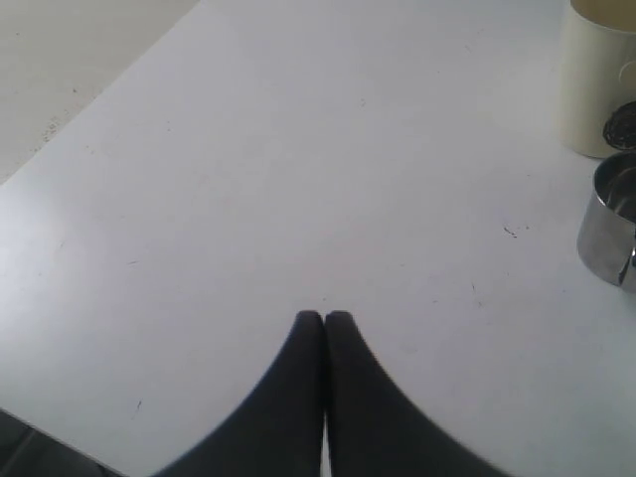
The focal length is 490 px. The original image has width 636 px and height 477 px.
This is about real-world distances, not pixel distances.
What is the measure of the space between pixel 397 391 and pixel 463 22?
0.731m

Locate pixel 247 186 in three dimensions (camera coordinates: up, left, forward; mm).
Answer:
(33, 77, 543)

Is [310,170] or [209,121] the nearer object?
[310,170]

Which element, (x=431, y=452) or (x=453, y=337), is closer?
(x=431, y=452)

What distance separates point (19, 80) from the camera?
813 mm

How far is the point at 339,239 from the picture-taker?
472 mm

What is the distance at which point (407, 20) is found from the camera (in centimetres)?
74.3

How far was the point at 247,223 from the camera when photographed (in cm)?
50.5

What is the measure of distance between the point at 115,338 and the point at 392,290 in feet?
0.803

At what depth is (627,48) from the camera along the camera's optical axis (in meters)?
0.385

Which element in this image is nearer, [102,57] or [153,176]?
[153,176]

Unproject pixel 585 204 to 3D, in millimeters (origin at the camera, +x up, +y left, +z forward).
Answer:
(11, -248, 454)

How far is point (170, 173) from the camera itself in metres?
0.580

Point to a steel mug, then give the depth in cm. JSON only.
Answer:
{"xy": [608, 223], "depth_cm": 35.8}

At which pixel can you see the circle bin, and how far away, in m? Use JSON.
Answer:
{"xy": [596, 79], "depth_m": 0.418}

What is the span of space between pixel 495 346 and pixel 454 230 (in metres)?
0.119

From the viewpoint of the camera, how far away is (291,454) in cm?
6.3

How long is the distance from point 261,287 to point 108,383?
0.145 metres

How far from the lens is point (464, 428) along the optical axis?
0.339 meters
